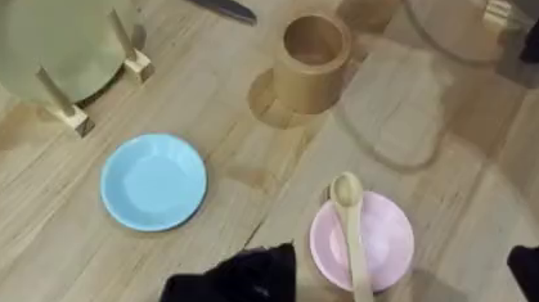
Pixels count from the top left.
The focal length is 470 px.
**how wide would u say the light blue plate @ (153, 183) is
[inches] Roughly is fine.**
~3 inches

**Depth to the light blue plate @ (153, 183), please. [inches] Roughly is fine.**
~14 inches

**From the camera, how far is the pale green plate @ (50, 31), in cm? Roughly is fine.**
~32 centimetres

